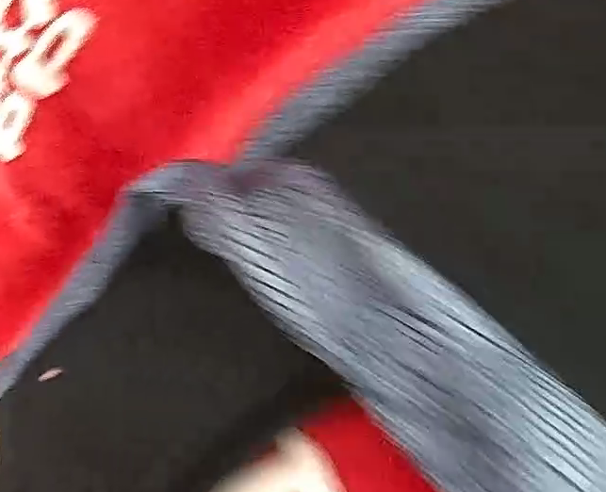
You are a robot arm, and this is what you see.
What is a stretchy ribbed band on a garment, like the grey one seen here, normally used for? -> Keeping the garment snug
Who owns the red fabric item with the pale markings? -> Can't tell from the photo
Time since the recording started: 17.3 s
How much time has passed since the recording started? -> 17.3 seconds have passed since the recording started.
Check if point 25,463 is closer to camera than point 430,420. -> No.
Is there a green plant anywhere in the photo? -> No, there isn't
